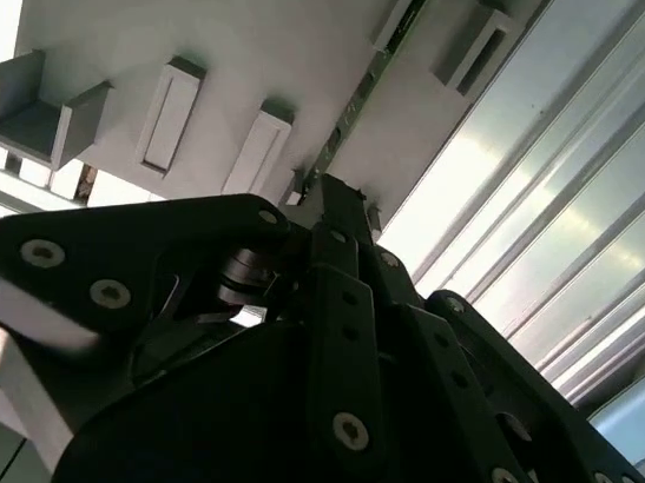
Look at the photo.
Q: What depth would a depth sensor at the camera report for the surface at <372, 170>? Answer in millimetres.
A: Roughly 248 mm.
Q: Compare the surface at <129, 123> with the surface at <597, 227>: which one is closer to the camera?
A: The surface at <129, 123>.
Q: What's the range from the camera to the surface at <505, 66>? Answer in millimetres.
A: Roughly 226 mm.
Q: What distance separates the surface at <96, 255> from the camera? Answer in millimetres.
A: Roughly 78 mm.
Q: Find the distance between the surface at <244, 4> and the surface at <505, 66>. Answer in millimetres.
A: Roughly 127 mm.
